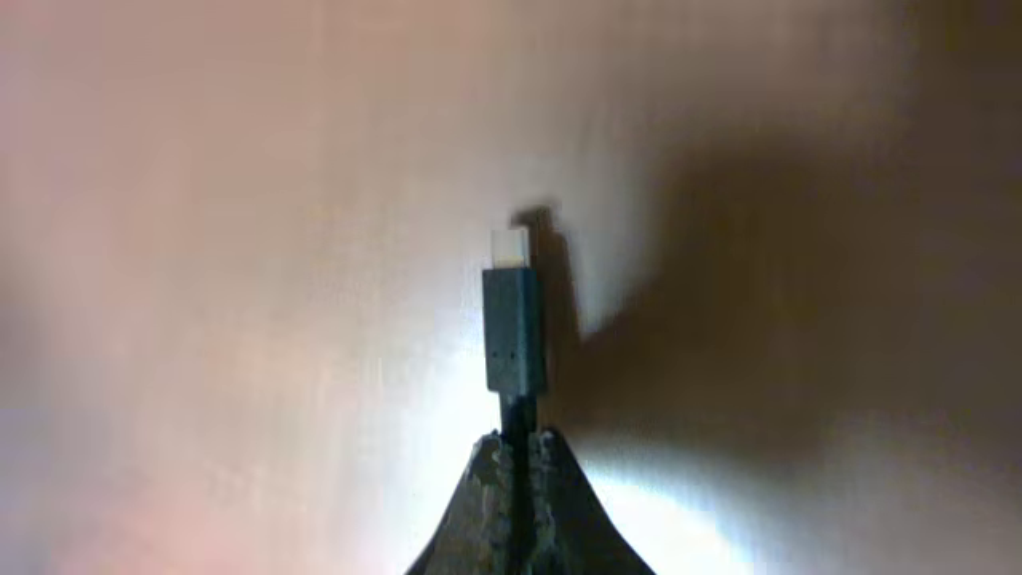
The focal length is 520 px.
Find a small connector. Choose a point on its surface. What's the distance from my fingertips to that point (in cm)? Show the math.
Where the fingertips would meet: pixel (504, 475), depth ≈ 9.5 cm
Small connector: pixel (511, 320), depth ≈ 9.3 cm
Ahead = object depth - fingertip depth = 9.3 - 9.5 = -0.2 cm
Right of the fingertips ≈ 0.1 cm
Down from the fingertips ≈ -2.9 cm
Distance = √(ahead² + right² + down²) = √((-0.2)² + 0.1² + (-2.9)²) = 2.9 cm
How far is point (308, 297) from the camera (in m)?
0.122
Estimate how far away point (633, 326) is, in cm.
9.6
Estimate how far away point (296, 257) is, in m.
0.121
